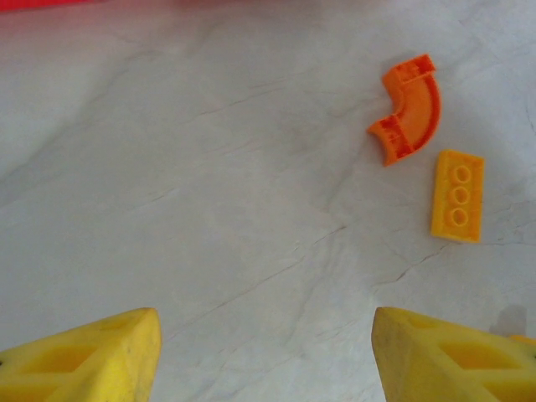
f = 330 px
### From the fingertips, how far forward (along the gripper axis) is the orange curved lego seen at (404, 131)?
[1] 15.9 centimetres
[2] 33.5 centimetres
1

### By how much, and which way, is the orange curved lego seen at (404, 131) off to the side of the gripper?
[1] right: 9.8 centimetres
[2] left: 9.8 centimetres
1

